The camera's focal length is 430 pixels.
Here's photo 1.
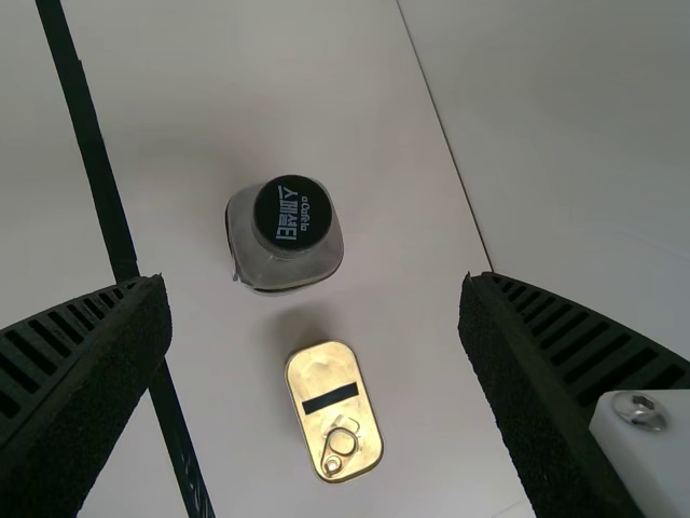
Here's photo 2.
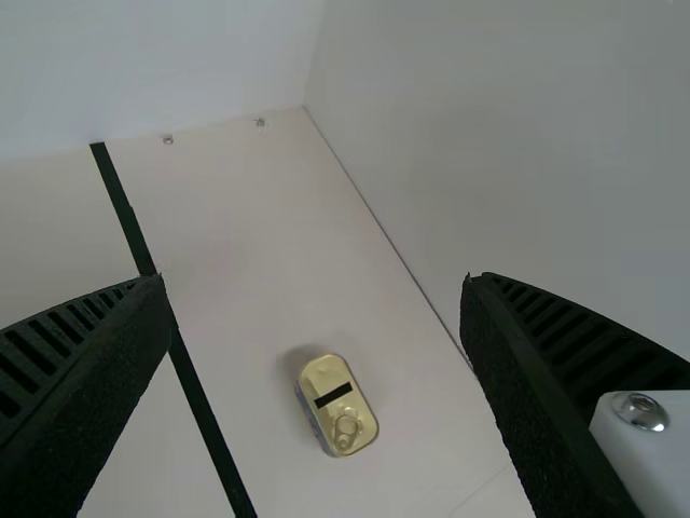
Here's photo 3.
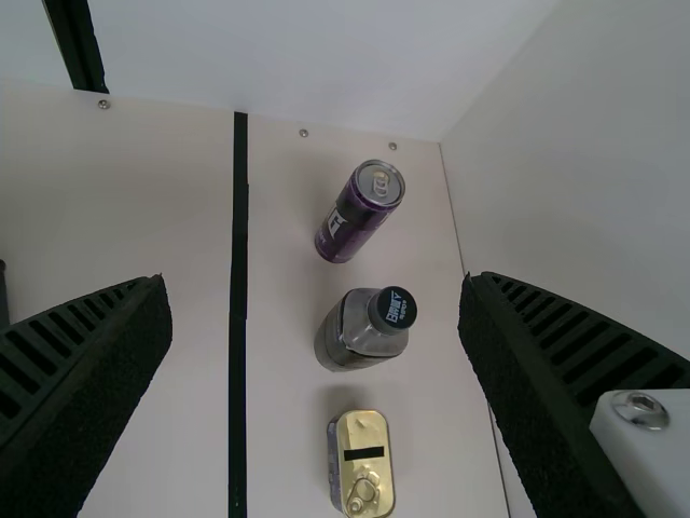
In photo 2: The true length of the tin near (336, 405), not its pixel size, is 101 mm.
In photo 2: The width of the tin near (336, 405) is 61 mm.
